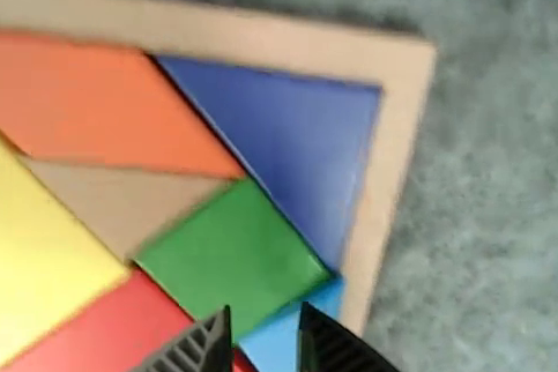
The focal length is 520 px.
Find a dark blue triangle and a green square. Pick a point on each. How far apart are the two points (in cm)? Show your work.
Dark blue triangle: pixel (290, 140), depth ~ 11.4 cm
Green square: pixel (233, 257), depth ~ 12.5 cm
Gap in the image plane ~ 2.9 cm
Depth gap = 12.5 - 11.4 = 1.1 cm
Total distance = sqrt(gap in the image plane**2 + depth gap**2) = sqrt(2.9**2 + 1.1**2) = 3.1 cm
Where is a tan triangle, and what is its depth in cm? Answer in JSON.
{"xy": [123, 199], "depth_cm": 11.7}
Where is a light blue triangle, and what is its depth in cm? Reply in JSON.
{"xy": [280, 365], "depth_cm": 14.1}
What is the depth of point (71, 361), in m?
0.139
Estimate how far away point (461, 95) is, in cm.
11.5
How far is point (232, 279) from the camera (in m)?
0.128
